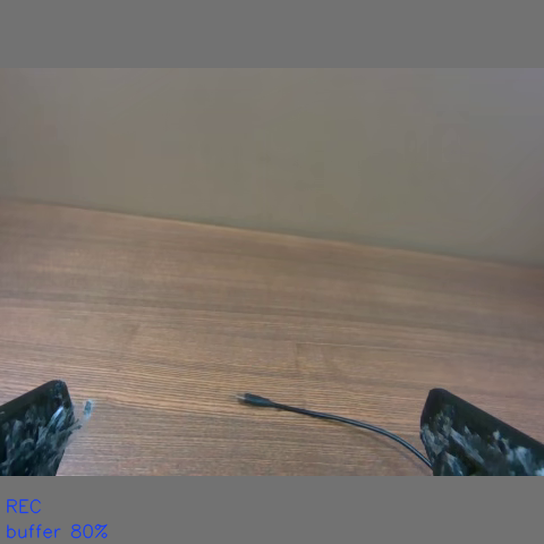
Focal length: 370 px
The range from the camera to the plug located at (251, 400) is 31 cm.
